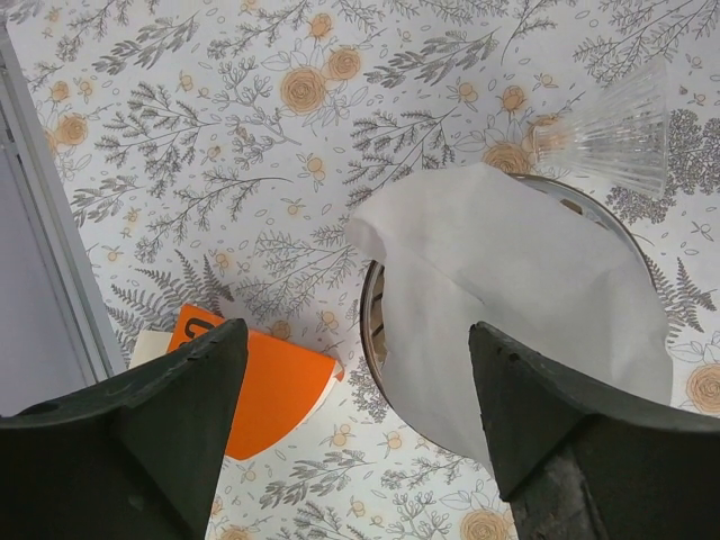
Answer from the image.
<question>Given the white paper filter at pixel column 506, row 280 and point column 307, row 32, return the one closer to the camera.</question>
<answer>I'd say the white paper filter at pixel column 506, row 280.</answer>
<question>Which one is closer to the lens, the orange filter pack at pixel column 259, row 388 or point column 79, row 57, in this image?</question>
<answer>The orange filter pack at pixel column 259, row 388 is nearer.</answer>
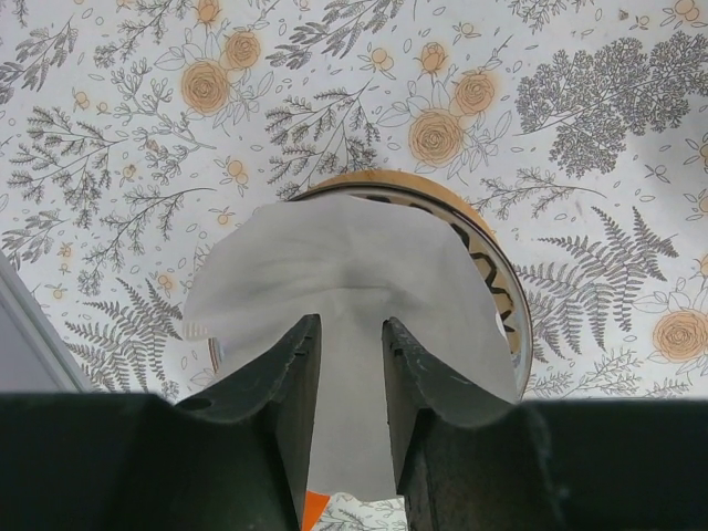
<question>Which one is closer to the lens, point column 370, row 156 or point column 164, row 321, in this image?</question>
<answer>Point column 370, row 156 is nearer.</answer>
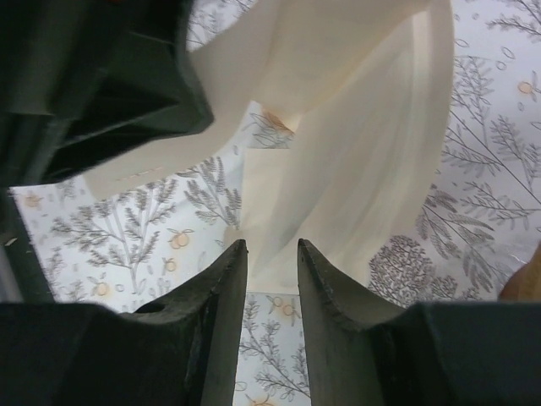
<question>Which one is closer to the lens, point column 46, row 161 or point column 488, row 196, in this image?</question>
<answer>Point column 46, row 161 is nearer.</answer>
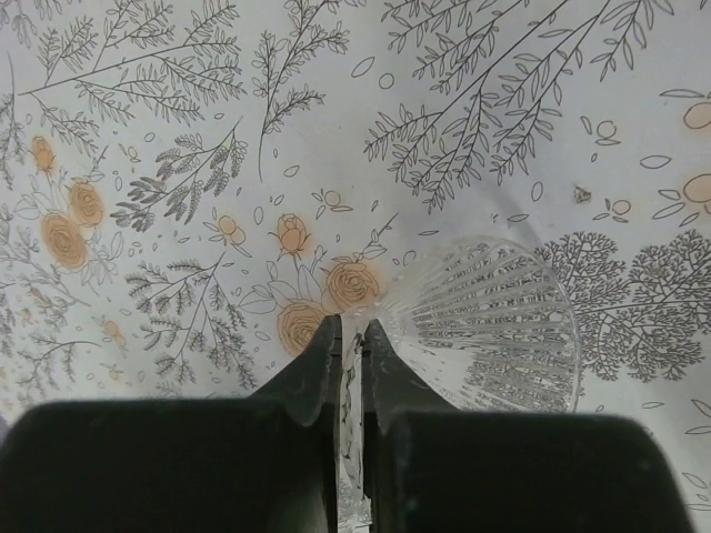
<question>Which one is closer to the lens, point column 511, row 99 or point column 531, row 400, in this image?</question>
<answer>Point column 511, row 99 is nearer.</answer>
